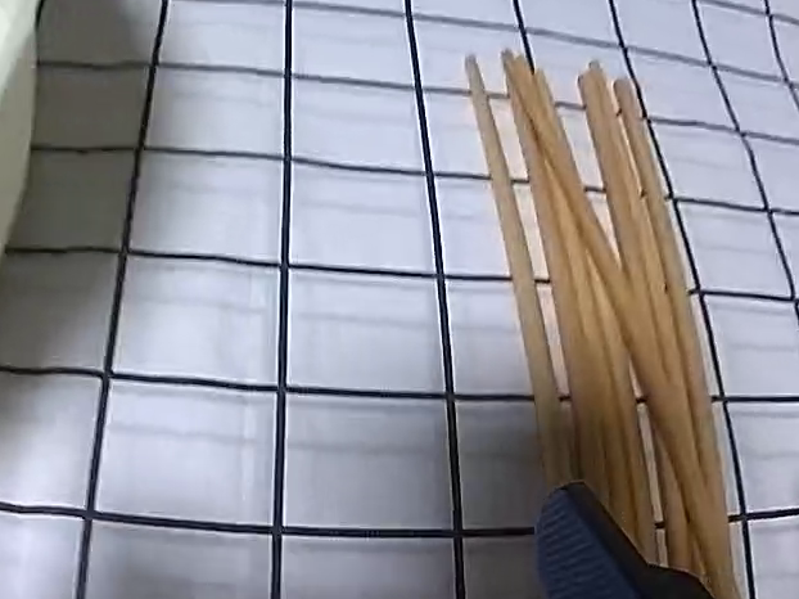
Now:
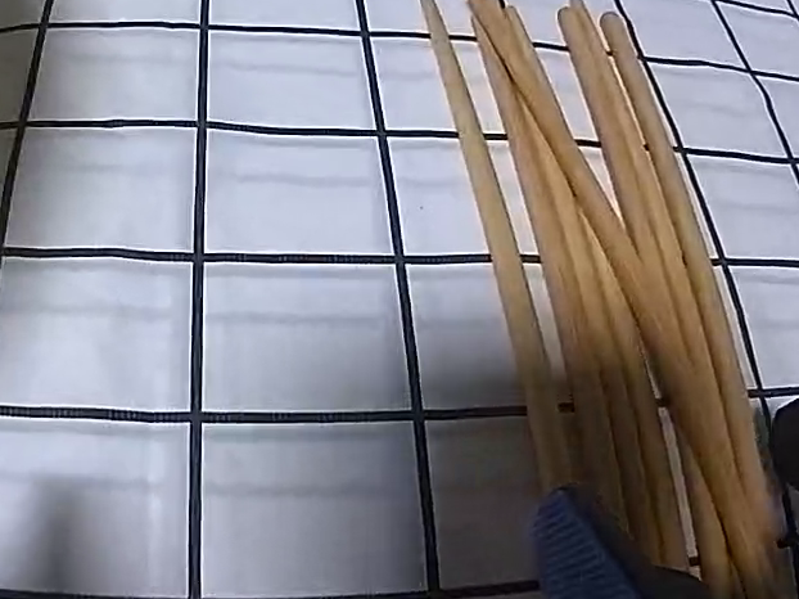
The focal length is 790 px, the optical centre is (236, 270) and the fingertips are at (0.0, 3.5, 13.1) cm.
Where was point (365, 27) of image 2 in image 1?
[419, 82]
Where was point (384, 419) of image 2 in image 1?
[425, 400]
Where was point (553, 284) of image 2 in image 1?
[559, 303]
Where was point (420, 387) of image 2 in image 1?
[453, 380]
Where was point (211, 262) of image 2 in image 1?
[293, 270]
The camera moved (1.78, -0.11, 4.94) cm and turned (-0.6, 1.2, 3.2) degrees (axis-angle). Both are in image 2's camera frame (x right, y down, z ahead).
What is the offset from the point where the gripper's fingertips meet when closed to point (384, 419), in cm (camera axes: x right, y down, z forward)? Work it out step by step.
In image 1: (425, 400)
Lens distortion: small
Without the rotation = (425, 400) rotated by (0.6, -1.2, -3.2) degrees = (414, 381)
Parallax in y = 381 - 419 = -38 px
Pixels from centre = 381 - 270 = 111 px
Depth = (focal length * move down - pixels from centre * move ahead) / parallax = (790 * (-0.11) - 111 * 4.94) / (-38) = (-86.9 - 548.34) / (-38) = -635.24 / (-38) = 16.7 cm
Right of the camera = (x - centre x) * depth / focal length = (384 - 236) * 16.7 / 790 = 3.1 cm
Down from the camera = (y - centre y) * depth / focal length = (419 - 270) * 16.7 / 790 = 3.1 cm
From the fingertips = (right, down, depth) - fingertips = (3.1, 3.1, 16.7) - (0.0, 3.5, 13.1) = (3.1, -0.4, 3.6) cm
If I closed now, would that point be between the fingertips? no
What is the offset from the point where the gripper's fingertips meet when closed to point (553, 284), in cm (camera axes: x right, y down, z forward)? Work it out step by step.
In image 1: (559, 303)
Lens distortion: too large to triangulate
Depth ≈ 18.0 cm
Right of the camera ≈ 7.6 cm
Down from the camera ≈ 0.3 cm
From the fingertips = (right, down, depth) - fingertips = (7.6, 0.3, 18.0) - (0.0, 3.5, 13.1) = (7.6, -3.2, 4.9) cm
If I closed now, would that point be between the fingertips? no
